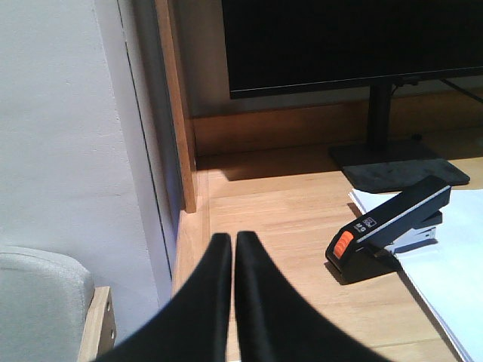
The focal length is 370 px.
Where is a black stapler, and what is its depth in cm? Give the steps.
Position in the image: (363, 248)
Opposite edges: (337, 268), (448, 201)
Apparent size = sqrt((448 - 337)**2 + (268 - 201)**2) = 130 px
True size ~ 14.3 cm
Depth = focal length * true size / apparent size = 370 * 14.3 / 130 = 40.7 cm
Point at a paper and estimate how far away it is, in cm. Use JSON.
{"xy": [443, 269], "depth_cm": 39.6}
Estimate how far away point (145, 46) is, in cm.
60.7
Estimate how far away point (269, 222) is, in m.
0.52
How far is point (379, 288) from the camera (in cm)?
38.8
